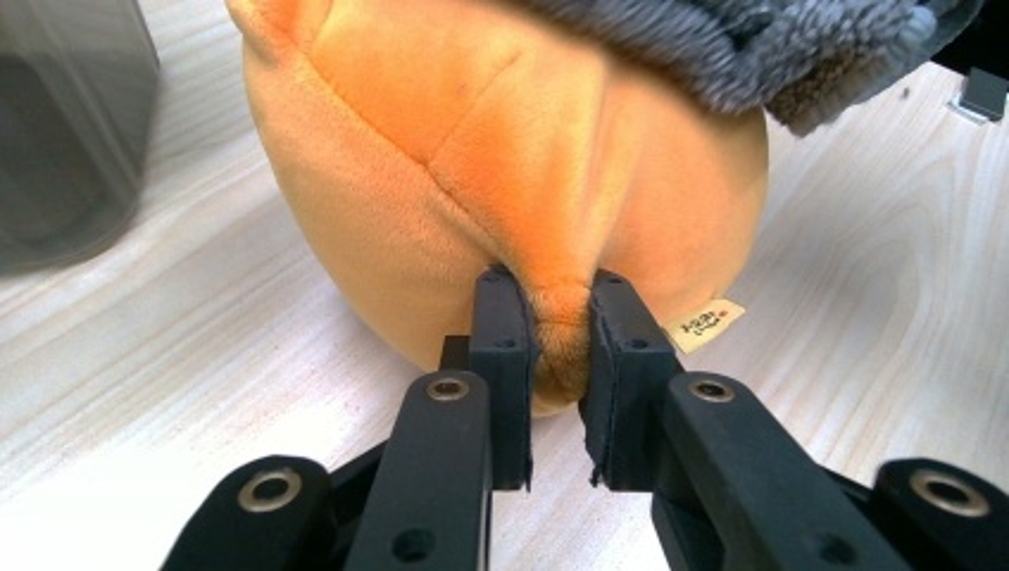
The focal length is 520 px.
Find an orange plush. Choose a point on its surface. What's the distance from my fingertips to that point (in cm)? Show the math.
Where the fingertips would meet: pixel (551, 314), depth ≈ 11.2 cm
Orange plush: pixel (477, 146), depth ≈ 10.3 cm
Ahead = object depth − fingertip depth = 10.3 − 11.2 = -0.9 cm
Right of the fingertips ≈ -1.6 cm
Down from the fingertips ≈ -3.4 cm
Distance = √(ahead² + right² + down²) = √((-0.9)² + (-1.6)² + (-3.4)²) = 3.9 cm
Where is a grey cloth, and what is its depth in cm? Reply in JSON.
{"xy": [796, 58], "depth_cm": 10.5}
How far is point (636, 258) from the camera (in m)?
0.103
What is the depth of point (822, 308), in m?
0.193
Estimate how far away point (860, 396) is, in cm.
17.3
